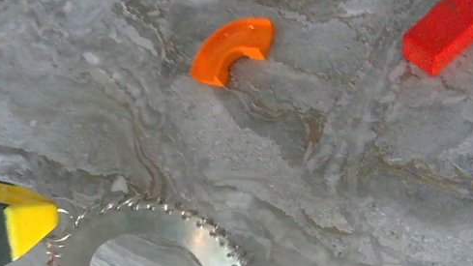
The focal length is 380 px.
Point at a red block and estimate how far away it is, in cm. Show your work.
Location: (458, 20)
Edges: (437, 4), (471, 43)
Apparent span = sqrt((471 - 437)^2 + (43 - 4)^2) = 52 px
Actual span ≈ 3.7 cm
Distance from the camera = focal length * actual span / apparent span = 380 * 3.7 / 52 = 27.0 cm
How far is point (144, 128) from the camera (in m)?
0.398
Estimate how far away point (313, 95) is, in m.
0.320
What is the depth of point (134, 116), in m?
0.409
